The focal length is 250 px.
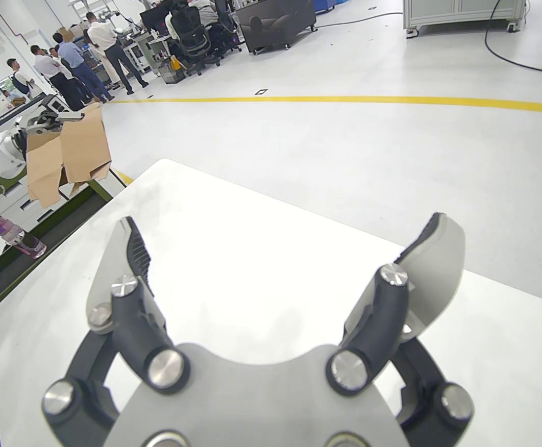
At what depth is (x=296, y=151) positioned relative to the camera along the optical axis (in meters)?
1.610

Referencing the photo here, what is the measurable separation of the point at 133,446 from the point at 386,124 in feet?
5.799

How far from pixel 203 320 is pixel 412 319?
0.338 m

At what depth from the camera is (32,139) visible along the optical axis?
45.3 cm

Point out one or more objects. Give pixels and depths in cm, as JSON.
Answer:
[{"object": "pinkish bottle", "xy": [17, 237], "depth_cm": 83.6}, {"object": "dark trolley", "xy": [59, 220], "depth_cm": 110.6}]

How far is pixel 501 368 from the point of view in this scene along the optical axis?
0.719ft

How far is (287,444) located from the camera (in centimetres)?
5.0

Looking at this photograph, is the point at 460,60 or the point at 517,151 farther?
the point at 460,60

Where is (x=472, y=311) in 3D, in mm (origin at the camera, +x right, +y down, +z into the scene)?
(217, 96, 255)

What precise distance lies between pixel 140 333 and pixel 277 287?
0.971 feet

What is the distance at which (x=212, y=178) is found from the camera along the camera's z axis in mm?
580

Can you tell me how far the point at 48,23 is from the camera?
3.795 metres

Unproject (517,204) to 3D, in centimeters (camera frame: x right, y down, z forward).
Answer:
(99.8, -6.9, 90.3)

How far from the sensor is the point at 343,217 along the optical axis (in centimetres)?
117.1

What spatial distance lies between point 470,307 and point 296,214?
0.265m

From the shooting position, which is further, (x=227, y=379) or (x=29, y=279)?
(x=29, y=279)

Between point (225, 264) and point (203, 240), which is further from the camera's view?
point (203, 240)

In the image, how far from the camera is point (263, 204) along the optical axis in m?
0.469
